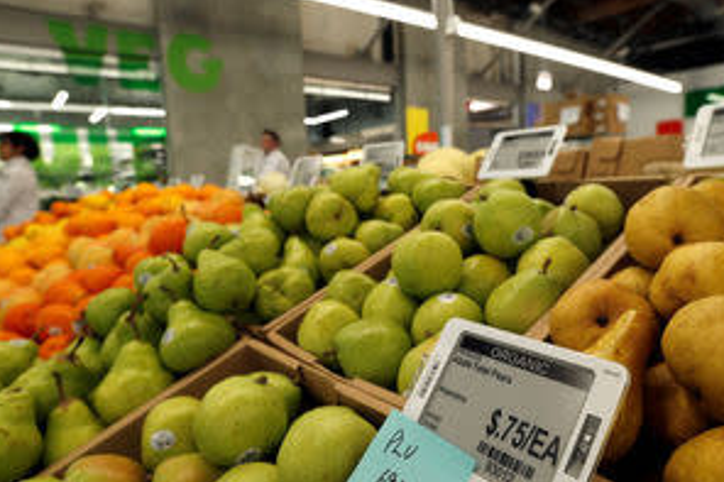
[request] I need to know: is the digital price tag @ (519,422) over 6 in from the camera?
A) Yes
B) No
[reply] A
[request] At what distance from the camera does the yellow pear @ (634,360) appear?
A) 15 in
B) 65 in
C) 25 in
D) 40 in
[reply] A
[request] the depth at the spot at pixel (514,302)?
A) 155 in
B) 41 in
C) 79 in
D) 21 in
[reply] D
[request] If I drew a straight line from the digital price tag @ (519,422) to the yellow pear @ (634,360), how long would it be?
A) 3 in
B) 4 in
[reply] B
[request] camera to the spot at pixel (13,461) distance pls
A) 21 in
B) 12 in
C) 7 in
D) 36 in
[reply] A
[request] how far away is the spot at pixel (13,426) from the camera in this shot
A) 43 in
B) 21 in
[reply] B
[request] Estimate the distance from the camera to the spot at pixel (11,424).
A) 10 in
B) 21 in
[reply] B
